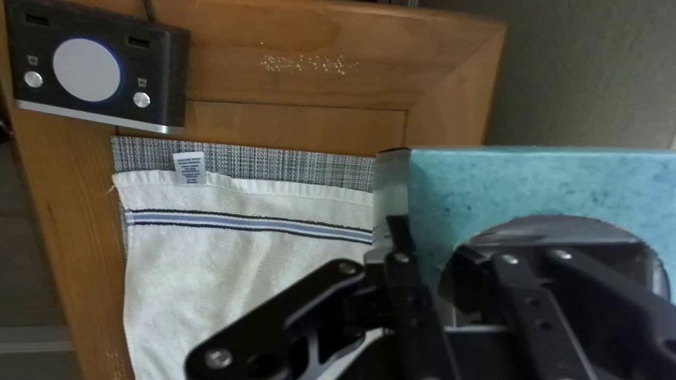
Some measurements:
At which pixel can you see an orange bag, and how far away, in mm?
Orange bag not found
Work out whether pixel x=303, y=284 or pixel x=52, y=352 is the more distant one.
Pixel x=52, y=352
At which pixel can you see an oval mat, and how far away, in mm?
No oval mat visible
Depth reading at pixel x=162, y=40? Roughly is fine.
~248 millimetres
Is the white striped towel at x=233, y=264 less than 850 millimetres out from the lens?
Yes
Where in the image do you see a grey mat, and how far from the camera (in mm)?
x=275, y=163, 359 millimetres
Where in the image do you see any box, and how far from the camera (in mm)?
x=548, y=184, 140 millimetres
